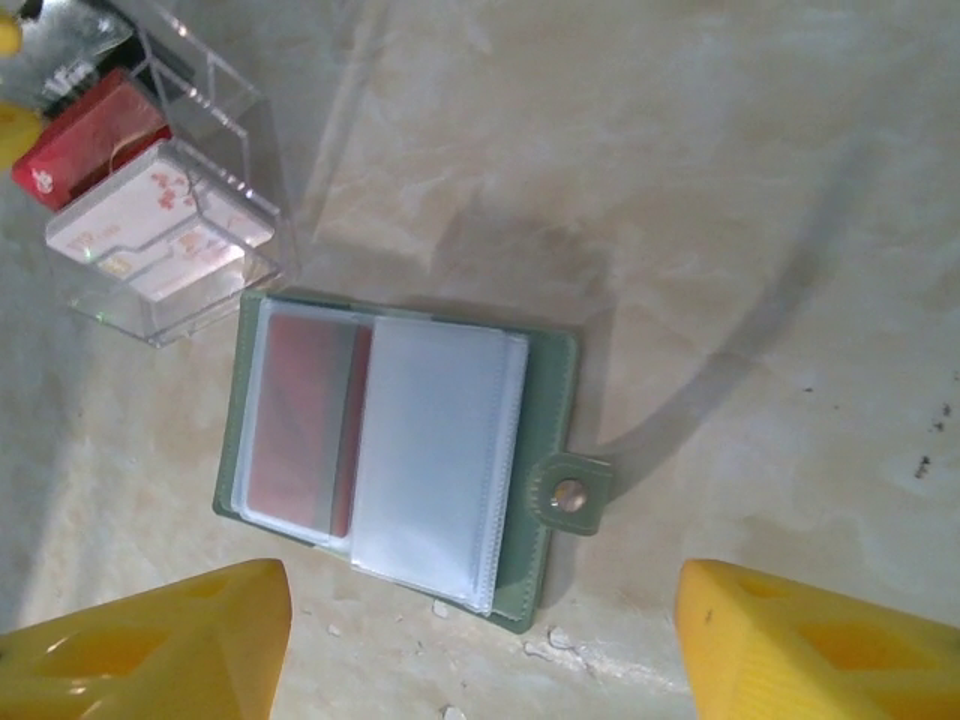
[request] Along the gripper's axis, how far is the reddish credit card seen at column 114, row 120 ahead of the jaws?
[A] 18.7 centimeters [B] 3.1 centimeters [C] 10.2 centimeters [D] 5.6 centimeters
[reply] A
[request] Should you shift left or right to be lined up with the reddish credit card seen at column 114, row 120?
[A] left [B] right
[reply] A
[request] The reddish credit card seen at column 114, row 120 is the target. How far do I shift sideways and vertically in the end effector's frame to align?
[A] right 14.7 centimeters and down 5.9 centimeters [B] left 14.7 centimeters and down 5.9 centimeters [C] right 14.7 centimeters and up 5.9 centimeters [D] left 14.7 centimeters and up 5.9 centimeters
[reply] D
